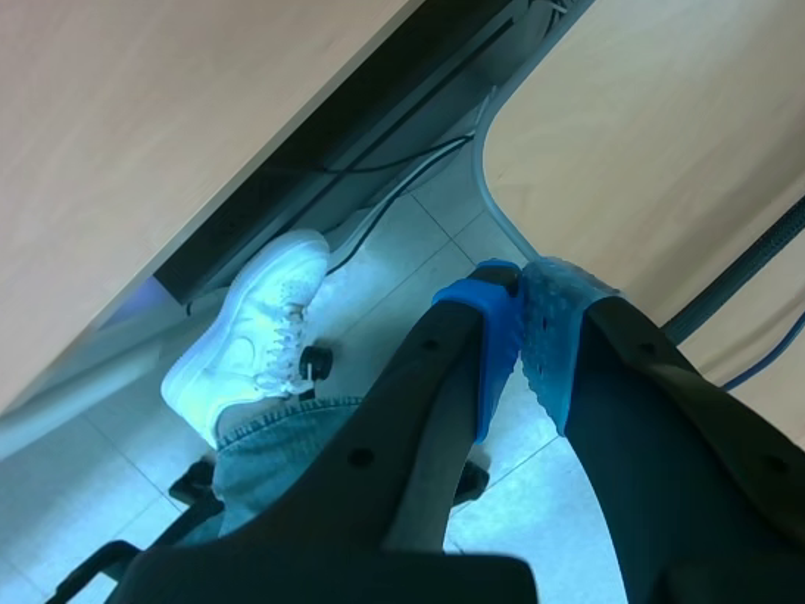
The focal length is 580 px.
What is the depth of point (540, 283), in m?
0.118
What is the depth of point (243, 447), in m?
0.619
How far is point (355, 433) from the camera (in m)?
0.071
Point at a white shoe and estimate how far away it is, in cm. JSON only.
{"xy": [245, 360], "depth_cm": 64.4}
